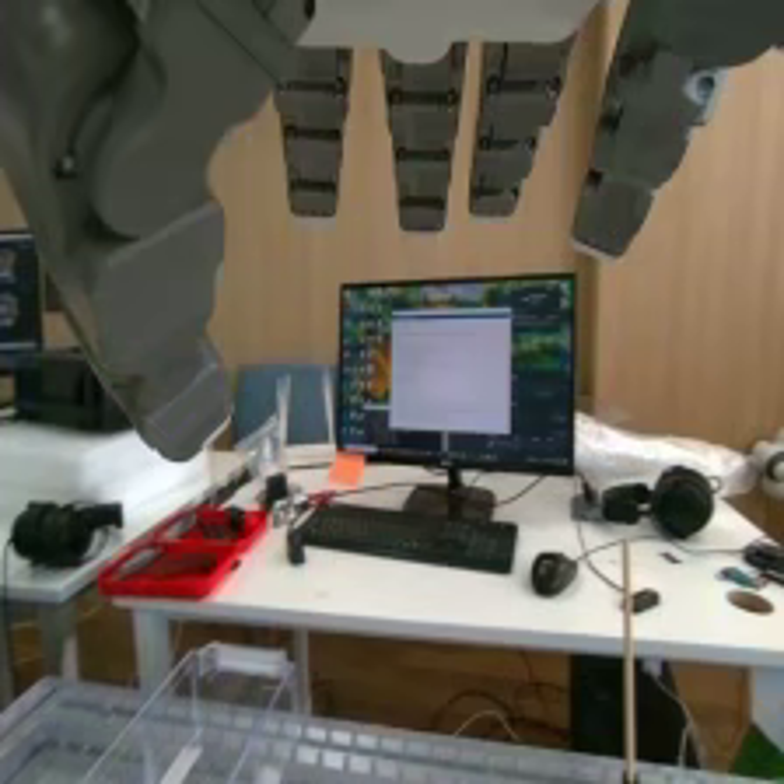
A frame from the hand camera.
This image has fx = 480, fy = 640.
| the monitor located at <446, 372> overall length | 0.52m. |
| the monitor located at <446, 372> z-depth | 1.08m. |
